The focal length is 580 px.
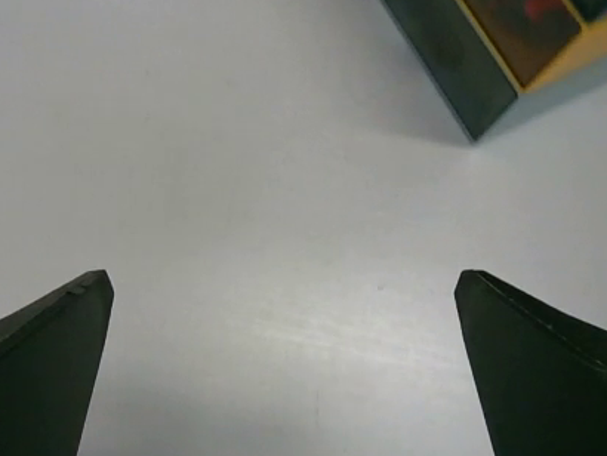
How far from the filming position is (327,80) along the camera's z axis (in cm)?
42.1

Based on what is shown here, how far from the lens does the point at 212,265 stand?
383 mm

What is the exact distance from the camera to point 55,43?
410 mm

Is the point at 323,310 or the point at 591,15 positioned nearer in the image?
the point at 591,15

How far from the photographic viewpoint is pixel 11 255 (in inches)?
14.70

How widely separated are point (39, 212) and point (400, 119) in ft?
0.844

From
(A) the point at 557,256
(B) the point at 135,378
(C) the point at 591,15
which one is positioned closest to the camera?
(C) the point at 591,15

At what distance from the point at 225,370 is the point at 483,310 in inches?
10.30

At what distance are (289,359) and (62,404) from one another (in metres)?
0.262

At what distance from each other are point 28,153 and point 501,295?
35.8 centimetres

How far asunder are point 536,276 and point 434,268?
70 millimetres

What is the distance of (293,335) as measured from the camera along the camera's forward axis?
37.7 cm

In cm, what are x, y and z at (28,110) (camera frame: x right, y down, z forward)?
(-19.2, -8.2, 39.7)

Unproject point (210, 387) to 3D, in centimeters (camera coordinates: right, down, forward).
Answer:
(-5.7, 9.8, 36.5)

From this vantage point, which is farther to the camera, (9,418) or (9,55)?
(9,55)

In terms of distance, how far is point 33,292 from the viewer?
36.9cm

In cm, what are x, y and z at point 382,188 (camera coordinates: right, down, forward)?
(5.5, -2.8, 40.5)

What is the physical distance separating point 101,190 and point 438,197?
231mm

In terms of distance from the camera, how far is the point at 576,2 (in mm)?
264

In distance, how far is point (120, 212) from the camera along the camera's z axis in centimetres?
38.6

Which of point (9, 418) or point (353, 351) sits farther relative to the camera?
point (353, 351)

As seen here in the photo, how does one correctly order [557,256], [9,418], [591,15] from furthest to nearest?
[557,256]
[591,15]
[9,418]

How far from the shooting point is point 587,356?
9.0cm
